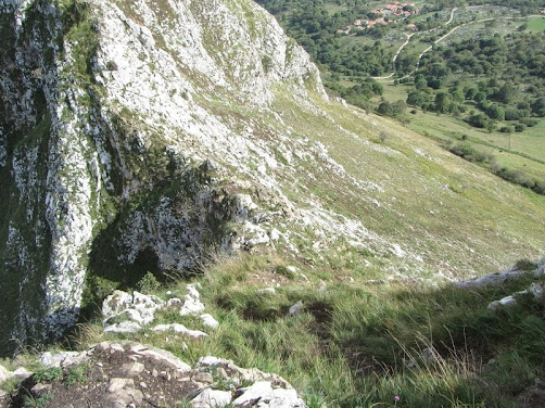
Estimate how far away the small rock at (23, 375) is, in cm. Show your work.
Opposite edges: (11, 374), (33, 374)
Physical size ~ 38.5 cm
Size in pixels = 33 - 11 = 22 px
Focal length ~ 380 px
Distance = focal length * physical size / size in pixels = 380 * 38.5 / 22 = 665.0 cm
